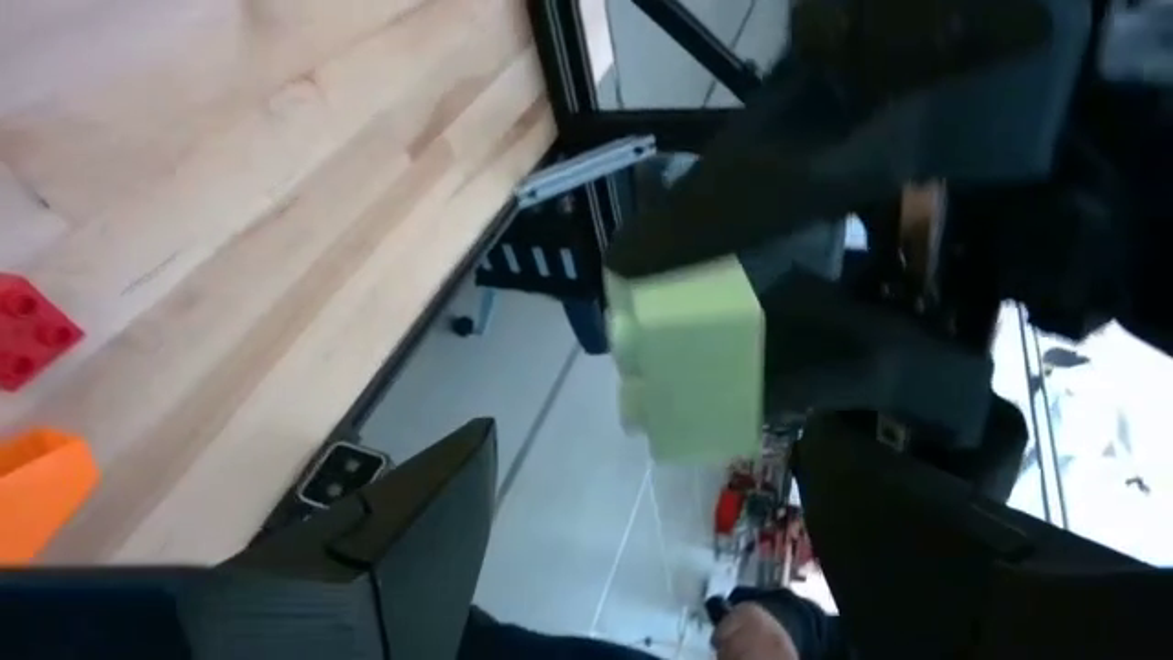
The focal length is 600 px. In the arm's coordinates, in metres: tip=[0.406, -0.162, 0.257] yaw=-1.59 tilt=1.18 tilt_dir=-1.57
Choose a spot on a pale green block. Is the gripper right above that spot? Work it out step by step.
Pale green block: at (686, 319)
Going straight down, the gripper lands at: (646, 439)
Offset right in the picture: about -0.006 m (measured in the arm's xy plane; from this camera angle, the point appears right of the landing spot)
Offset up in the picture: about 0.025 m
Picture right, in the arm's axes = (cos(yaw), sin(yaw)) = (cos(-1.59), sin(-1.59)) = (-0.019, -1.000)
Picture up, in the arm's axes = (-sin(yaw), cos(yaw)) = (1.000, -0.019)
Move = offset right * picture right + offset up * picture up = -0.006 * (-0.019, -1.000) + 0.025 * (1.000, -0.019) = (0.025, 0.006) m
Goal = tip + move = (0.406, -0.162) + (0.025, 0.006) = (0.431, -0.156) m
Distance to move = sqrt(0.025^2 + 0.006^2) = 0.026 m
Lined up (within 0.02 m)? 0.026 >= 0.02, so no
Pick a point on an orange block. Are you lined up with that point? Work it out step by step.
Orange block: at (46, 459)
Going straight down, the gripper lands at: (646, 439)
Offset right in the picture: about 0.007 m (measured in the arm's xy plane; from this camera angle, the point appears left of the landing spot)
Offset up in the picture: about -0.063 m
Picture right, in the arm's axes = (cos(yaw), sin(yaw)) = (cos(-1.59), sin(-1.59)) = (-0.019, -1.000)
Picture up, in the arm's axes = (-sin(yaw), cos(yaw)) = (1.000, -0.019)
Move = offset right * picture right + offset up * picture up = 0.007 * (-0.019, -1.000) + (-0.063) * (1.000, -0.019) = (-0.063, -0.006) m
Goal = tip + move = (0.406, -0.162) + (-0.063, -0.006) = (0.343, -0.168) m
Distance to move = sqrt((-0.063)^2 + (-0.006)^2) = 0.063 m
Lined up (within 0.02 m)? 0.063 >= 0.02, so no
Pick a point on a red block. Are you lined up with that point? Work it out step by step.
Red block: at (39, 330)
Going straight down, the gripper lands at: (646, 439)
Offset right in the picture: about 0.022 m (measured in the arm's xy plane; from this camera angle, the point appears left of the landing spot)
Offset up in the picture: about -0.018 m (measured in the arm's xy plane; from this camera angle, the point appears above the landing spot)
Picture right, in the arm's axes = (cos(yaw), sin(yaw)) = (cos(-1.59), sin(-1.59)) = (-0.019, -1.000)
Picture up, in the arm's axes = (-sin(yaw), cos(yaw)) = (1.000, -0.019)
Move = offset right * picture right + offset up * picture up = 0.022 * (-0.019, -1.000) + (-0.018) * (1.000, -0.019) = (-0.018, -0.022) m
Goal = tip + move = (0.406, -0.162) + (-0.018, -0.022) = (0.388, -0.184) m
Distance to move = sqrt((-0.018)^2 + (-0.022)^2) = 0.028 m
Lined up (within 0.02 m)? 0.028 >= 0.02, so no
